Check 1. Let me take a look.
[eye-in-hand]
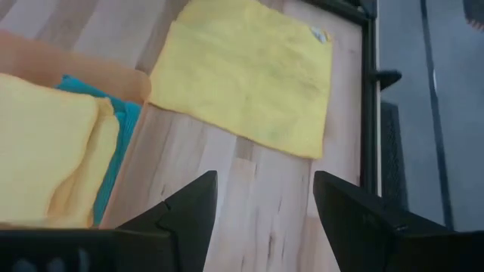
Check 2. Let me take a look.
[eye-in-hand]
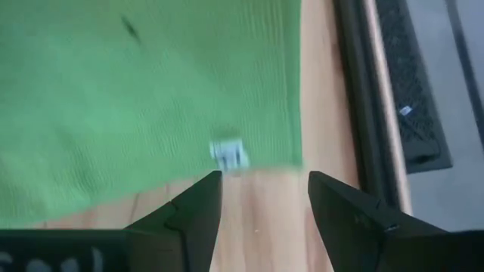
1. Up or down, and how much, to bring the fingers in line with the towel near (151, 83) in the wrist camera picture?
up: 3 centimetres
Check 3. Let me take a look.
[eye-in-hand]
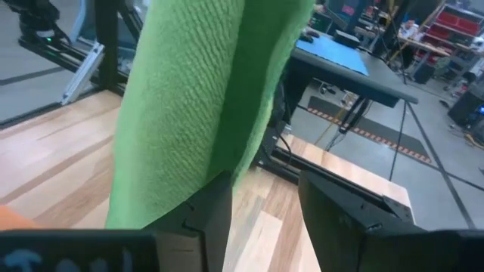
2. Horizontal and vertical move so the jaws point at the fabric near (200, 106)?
left: 3 centimetres; up: 3 centimetres
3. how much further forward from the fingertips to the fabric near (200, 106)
about 1 centimetre
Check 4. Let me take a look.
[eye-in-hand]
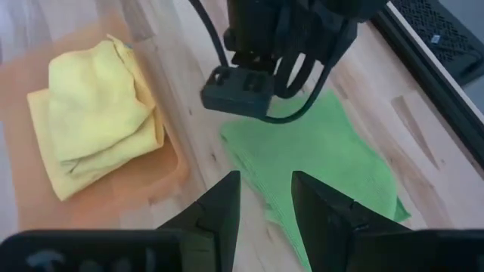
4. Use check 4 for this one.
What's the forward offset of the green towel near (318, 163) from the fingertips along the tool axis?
about 19 centimetres
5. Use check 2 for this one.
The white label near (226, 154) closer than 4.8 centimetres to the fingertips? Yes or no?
no
